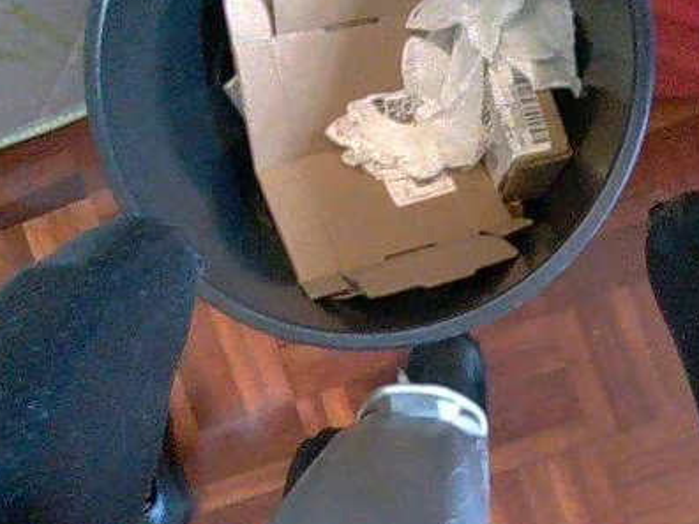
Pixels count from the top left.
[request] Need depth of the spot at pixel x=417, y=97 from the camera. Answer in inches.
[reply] Roughly 19.7 inches.
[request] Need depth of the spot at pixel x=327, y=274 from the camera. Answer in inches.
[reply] Roughly 18.8 inches.
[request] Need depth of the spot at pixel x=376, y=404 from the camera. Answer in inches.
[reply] Roughly 14.4 inches.
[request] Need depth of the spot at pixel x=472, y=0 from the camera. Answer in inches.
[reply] Roughly 18.3 inches.
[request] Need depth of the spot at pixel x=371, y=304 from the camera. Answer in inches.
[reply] Roughly 18.6 inches.
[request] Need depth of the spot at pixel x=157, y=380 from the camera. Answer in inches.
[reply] Roughly 3.6 inches.
